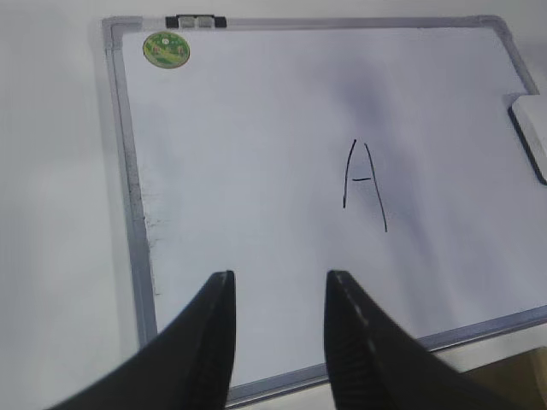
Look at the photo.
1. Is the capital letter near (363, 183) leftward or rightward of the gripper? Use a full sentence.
The capital letter near (363, 183) is positioned to the gripper's right.
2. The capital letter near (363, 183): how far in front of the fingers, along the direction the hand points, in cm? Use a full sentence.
The approach depth from the fingertips to the capital letter near (363, 183) is about 38.1 centimetres.
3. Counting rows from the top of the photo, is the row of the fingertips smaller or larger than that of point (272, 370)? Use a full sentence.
The row number is smaller for the fingertips.
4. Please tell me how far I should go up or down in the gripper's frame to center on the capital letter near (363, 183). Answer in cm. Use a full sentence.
The up/down offset of the capital letter near (363, 183) from the tool axis, in gripper coordinates, is 9.9 centimetres down.
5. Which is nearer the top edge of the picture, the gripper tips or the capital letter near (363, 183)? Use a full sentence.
The capital letter near (363, 183) is nearer the top of the picture than the gripper tips.
